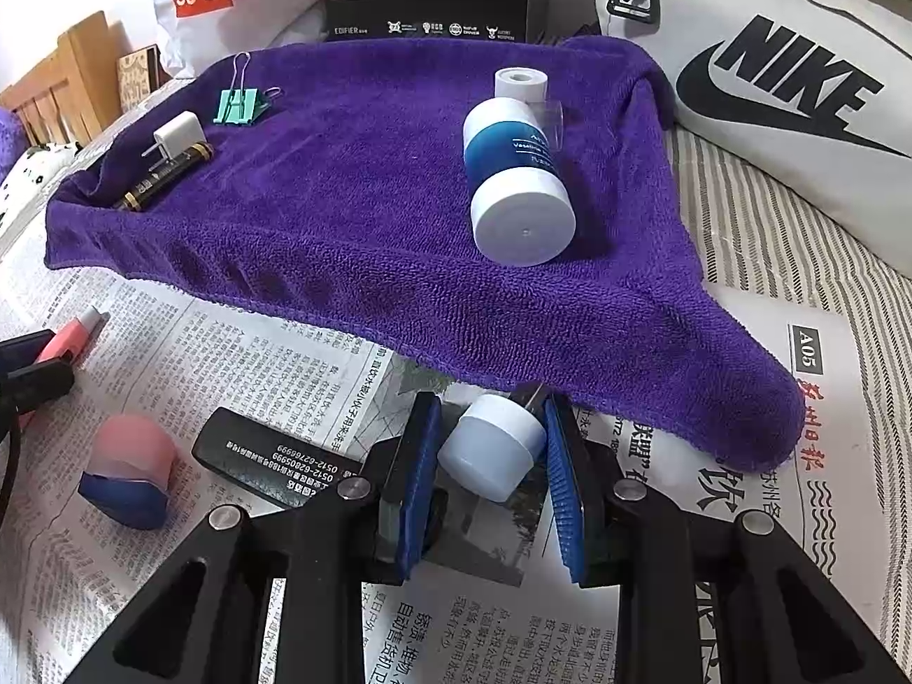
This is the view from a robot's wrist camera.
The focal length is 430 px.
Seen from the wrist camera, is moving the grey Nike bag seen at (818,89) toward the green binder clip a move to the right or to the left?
left

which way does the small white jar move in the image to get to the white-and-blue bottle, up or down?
up

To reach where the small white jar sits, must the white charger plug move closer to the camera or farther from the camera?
closer

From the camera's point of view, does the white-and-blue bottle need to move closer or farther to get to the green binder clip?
farther

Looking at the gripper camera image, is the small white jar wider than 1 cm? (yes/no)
Yes

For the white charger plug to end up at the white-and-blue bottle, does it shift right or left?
right

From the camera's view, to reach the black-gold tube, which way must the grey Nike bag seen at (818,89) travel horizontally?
left

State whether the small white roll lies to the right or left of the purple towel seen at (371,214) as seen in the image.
right

